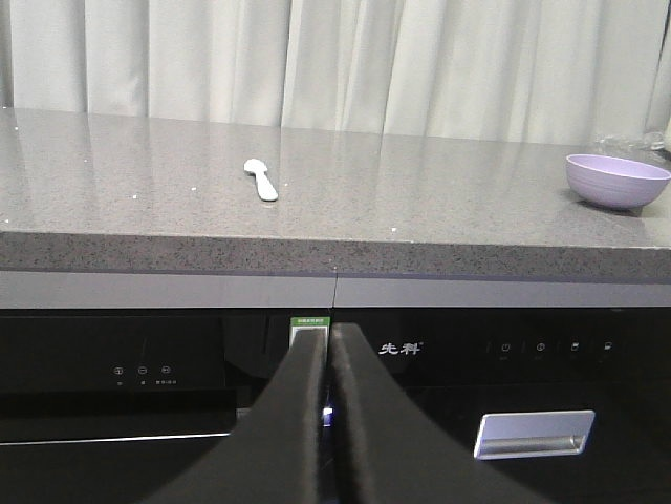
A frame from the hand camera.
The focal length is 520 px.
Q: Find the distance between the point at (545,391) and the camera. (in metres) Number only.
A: 0.675
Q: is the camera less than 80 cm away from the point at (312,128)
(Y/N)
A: N
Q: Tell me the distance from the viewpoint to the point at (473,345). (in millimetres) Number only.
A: 630
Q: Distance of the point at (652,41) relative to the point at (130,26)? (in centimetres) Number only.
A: 112.7
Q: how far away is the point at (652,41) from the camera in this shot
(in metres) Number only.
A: 1.177
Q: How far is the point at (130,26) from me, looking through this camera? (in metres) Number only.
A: 1.010
